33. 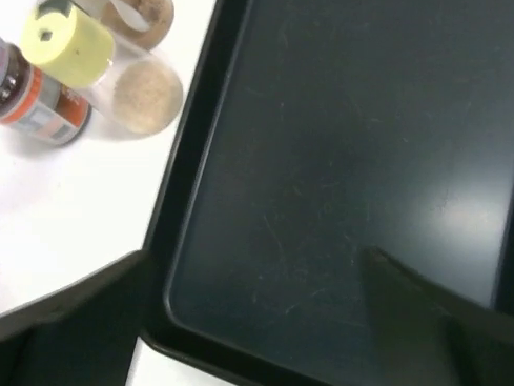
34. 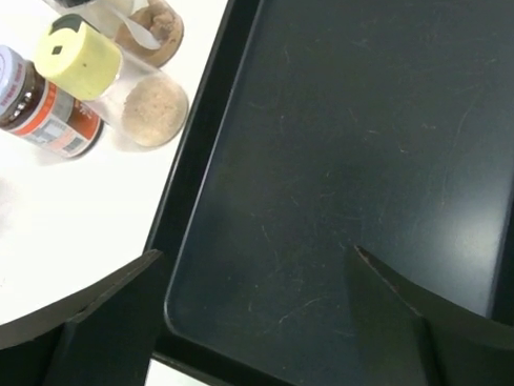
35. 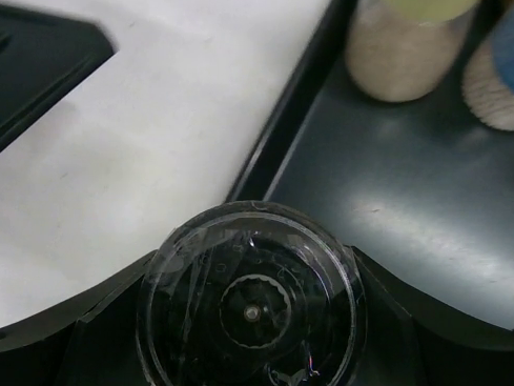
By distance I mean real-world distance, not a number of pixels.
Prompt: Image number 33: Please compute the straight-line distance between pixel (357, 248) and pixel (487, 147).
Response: Approximately 0.099 m.

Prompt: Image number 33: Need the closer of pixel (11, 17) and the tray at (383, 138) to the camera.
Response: The tray at (383, 138).

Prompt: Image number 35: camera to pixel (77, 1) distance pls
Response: Approximately 0.293 m.

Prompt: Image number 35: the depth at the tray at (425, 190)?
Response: Approximately 0.241 m.

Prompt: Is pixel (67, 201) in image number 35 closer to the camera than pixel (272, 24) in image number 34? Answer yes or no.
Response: Yes.

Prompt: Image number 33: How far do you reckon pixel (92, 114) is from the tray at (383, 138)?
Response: Approximately 0.259 m.

